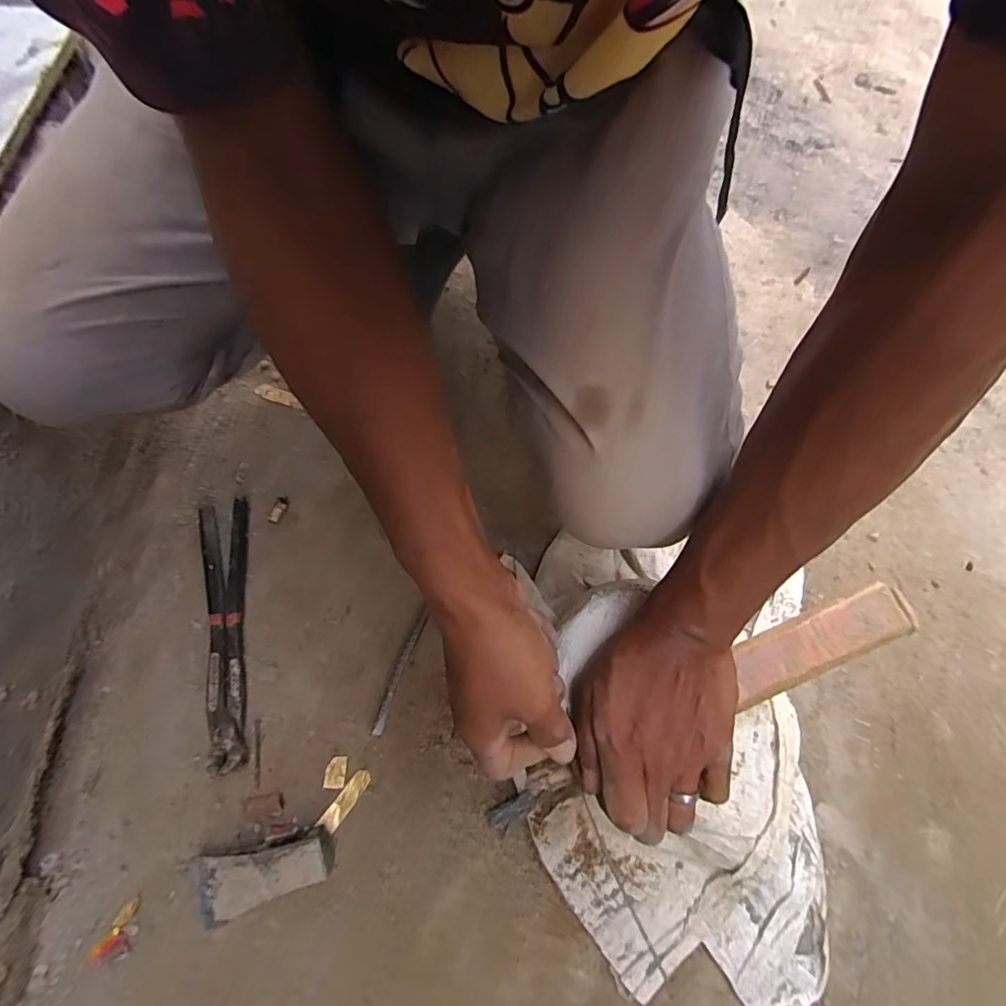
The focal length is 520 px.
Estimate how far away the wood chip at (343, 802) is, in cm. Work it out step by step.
Edges: (367, 770), (324, 829)
Real size ≈ 6.0 cm
Size in the image = √((367 - 324)² + (829 - 770)²) = 73 px
Distance from the camera = focal length · real size / size in the image = 520 · 6.0 / 73 = 42.7 cm
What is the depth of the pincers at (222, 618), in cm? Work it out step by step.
Edges: (233, 500), (233, 771)
Real size ≈ 24.3 cm
Size in the image = 771 - 500 = 271 px
Distance from the camera = focal length · real size / size in the image = 520 · 24.3 / 271 = 46.6 cm
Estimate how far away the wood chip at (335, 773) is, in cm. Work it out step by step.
Edges: (339, 755), (334, 790)
Real size ≈ 3.0 cm
Size in the image = √((339 - 334)² + (790 - 755)²) = 35 px
Distance from the camera = focal length · real size / size in the image = 520 · 3.0 / 35 = 44.6 cm
